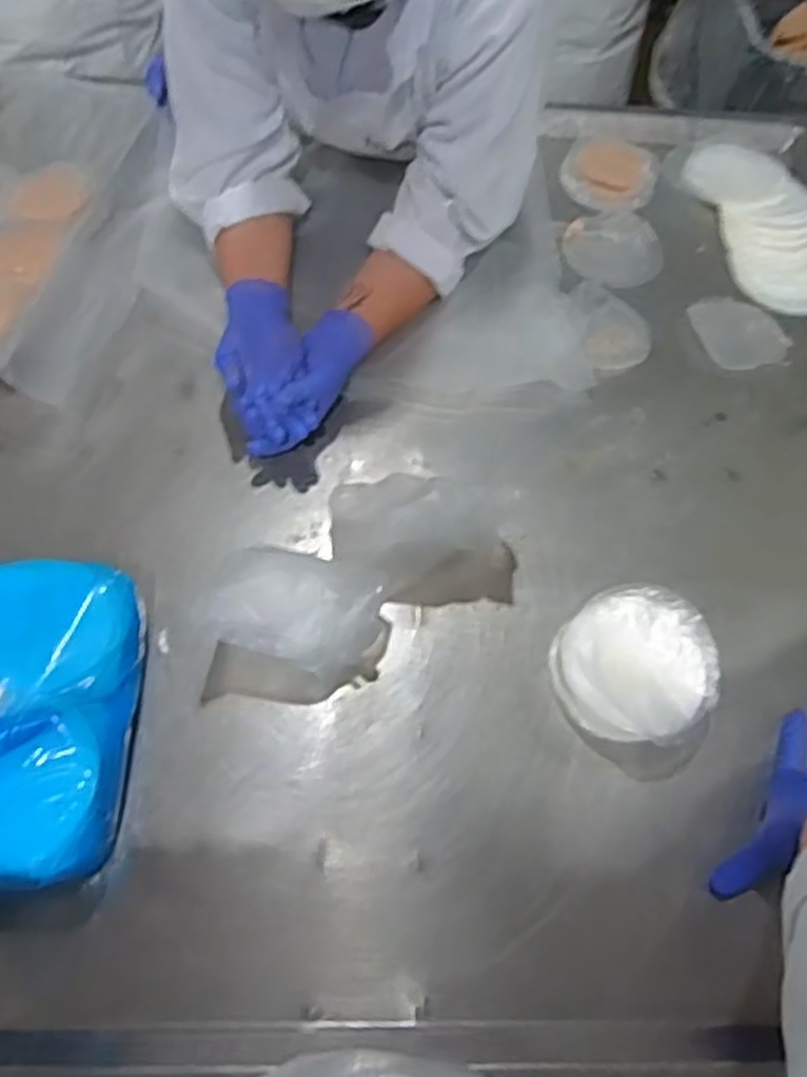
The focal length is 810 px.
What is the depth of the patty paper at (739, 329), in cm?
94.7
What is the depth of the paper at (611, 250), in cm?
99.7
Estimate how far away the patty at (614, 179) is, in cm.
107.4
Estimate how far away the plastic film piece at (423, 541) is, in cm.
72.9
